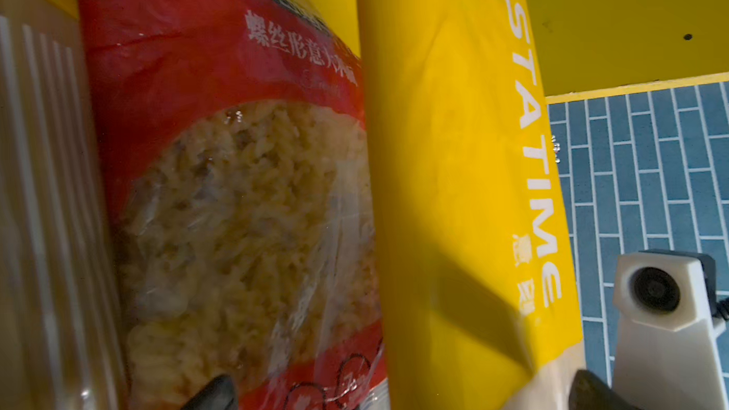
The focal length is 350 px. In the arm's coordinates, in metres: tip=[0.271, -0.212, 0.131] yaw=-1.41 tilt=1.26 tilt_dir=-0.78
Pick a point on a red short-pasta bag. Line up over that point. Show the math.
Red short-pasta bag: pixel (227, 83)
Where the gripper would land: (397, 388)
Error right in the picture: about 0.003 m
Error up in the picture: about 0.092 m
Picture right, in the arm's axes = (cos(yaw), sin(yaw)) = (cos(-1.41), sin(-1.41)) = (0.160, -0.987)
Picture up, in the arm's axes = (-sin(yaw), cos(yaw)) = (0.987, 0.160)
Move = error right * picture right + error up * picture up = 0.003 * (0.160, -0.987) + 0.092 * (0.987, 0.160) = (0.091, 0.012) m
Target = tip + move = (0.271, -0.212) + (0.091, 0.012) = (0.362, -0.200) m
Length of the move = sqrt(0.091^2 + 0.012^2) = 0.092 m
Lined up already (within 0.02 m)? 0.092 >= 0.02, so no
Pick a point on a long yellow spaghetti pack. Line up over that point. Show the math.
Long yellow spaghetti pack: pixel (481, 310)
Where the gripper would land: (397, 388)
Error right in the picture: about -0.003 m
Error up in the picture: about 0.021 m
Picture right, in the arm's axes = (cos(yaw), sin(yaw)) = (cos(-1.41), sin(-1.41)) = (0.160, -0.987)
Picture up, in the arm's axes = (-sin(yaw), cos(yaw)) = (0.987, 0.160)
Move = error right * picture right + error up * picture up = -0.003 * (0.160, -0.987) + 0.021 * (0.987, 0.160) = (0.020, 0.006) m
Target = tip + move = (0.271, -0.212) + (0.020, 0.006) = (0.291, -0.206) m
Length of the move = sqrt(0.020^2 + 0.006^2) = 0.021 m
Lined up already (within 0.02 m)? 0.021 >= 0.02, so no
